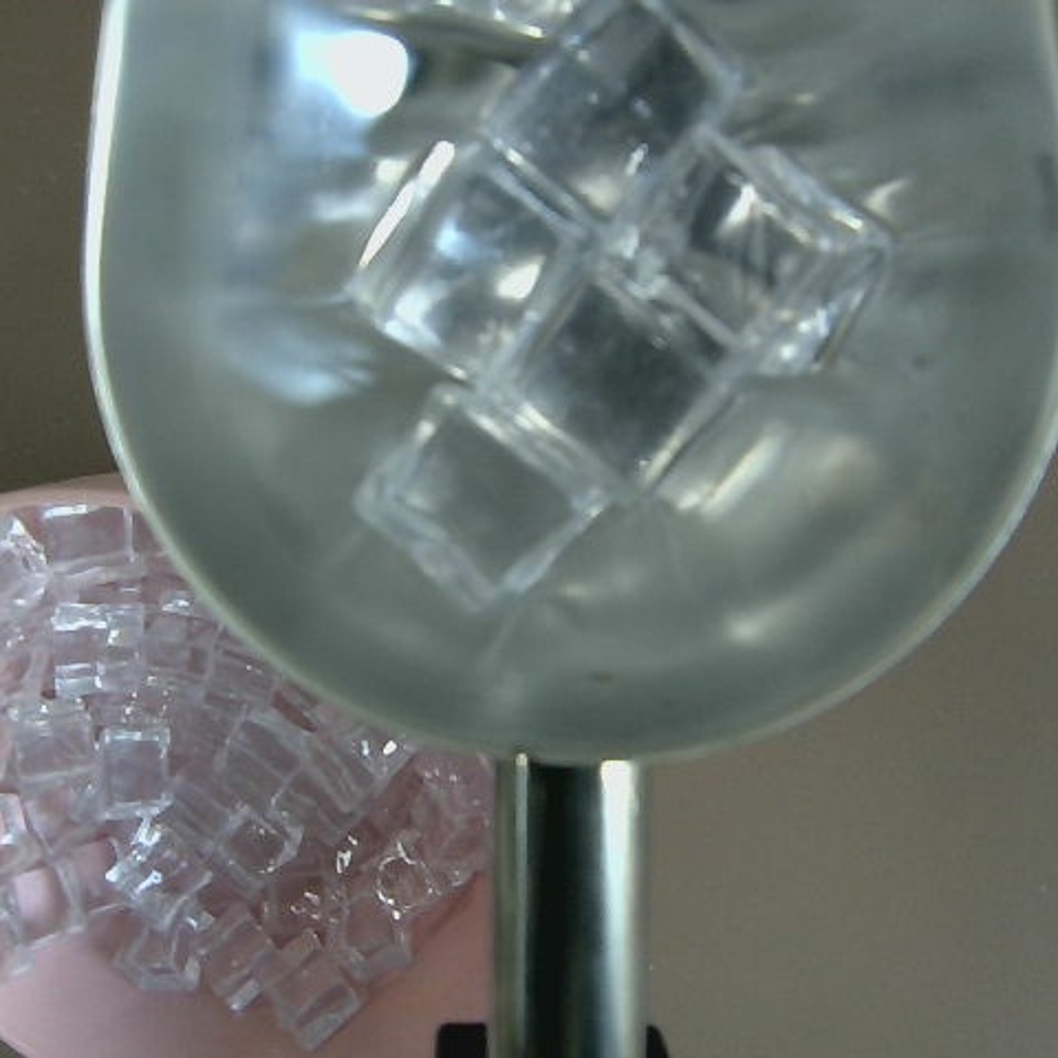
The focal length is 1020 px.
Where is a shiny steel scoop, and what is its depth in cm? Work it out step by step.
Pixel: (814, 519)
Edges: (159, 527), (1010, 527)
Span in the image = 1010 - 159 = 851 px
Physical span: about 11.3 cm
Distance = focal length * physical span / span in the image = 1020 * 11.3 / 851 = 13.5 cm
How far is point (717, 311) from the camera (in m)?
0.125
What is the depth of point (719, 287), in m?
0.125
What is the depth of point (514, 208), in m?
0.125
